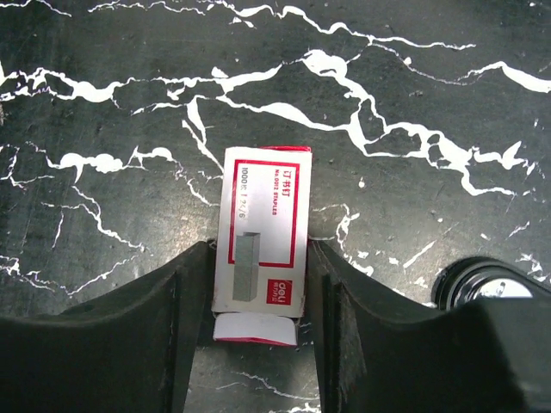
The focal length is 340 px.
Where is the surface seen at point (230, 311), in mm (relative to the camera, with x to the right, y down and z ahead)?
(-19, 42, 140)

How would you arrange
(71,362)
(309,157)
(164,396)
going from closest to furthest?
(71,362)
(164,396)
(309,157)

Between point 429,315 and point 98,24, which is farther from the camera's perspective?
point 98,24

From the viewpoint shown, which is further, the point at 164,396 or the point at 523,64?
the point at 523,64

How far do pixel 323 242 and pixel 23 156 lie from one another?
0.14 meters

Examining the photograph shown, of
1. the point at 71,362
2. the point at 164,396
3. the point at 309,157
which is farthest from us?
the point at 309,157

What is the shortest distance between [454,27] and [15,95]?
0.680ft

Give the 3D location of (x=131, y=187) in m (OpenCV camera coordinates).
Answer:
(-0.067, -0.010, 0.155)

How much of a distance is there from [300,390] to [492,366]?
0.14 m

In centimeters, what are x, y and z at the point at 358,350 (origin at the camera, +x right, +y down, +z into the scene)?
(1.7, 2.9, 7.0)

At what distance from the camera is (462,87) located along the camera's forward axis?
15.5cm

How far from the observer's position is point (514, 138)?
154 millimetres

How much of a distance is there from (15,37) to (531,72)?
24.1cm

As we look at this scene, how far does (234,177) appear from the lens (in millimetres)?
137

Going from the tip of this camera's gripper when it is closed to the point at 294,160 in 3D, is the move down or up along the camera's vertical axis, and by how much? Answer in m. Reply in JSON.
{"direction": "up", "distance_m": 0.037}

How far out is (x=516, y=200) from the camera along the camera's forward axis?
0.504 ft

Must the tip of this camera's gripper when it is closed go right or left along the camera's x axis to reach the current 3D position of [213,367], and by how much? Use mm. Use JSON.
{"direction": "left", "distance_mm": 20}

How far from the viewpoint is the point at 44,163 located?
156mm

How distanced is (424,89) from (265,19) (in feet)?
0.26

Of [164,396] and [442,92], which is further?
[442,92]

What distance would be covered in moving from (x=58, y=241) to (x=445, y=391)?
0.542 ft

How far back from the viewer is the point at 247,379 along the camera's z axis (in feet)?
0.50

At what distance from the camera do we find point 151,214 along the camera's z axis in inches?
6.09

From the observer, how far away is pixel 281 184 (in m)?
0.14

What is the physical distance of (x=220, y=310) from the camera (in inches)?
5.49

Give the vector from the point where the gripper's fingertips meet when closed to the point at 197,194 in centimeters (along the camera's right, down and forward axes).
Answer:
(-2.8, -2.3, 0.5)

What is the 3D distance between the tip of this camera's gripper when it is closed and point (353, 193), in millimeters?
50
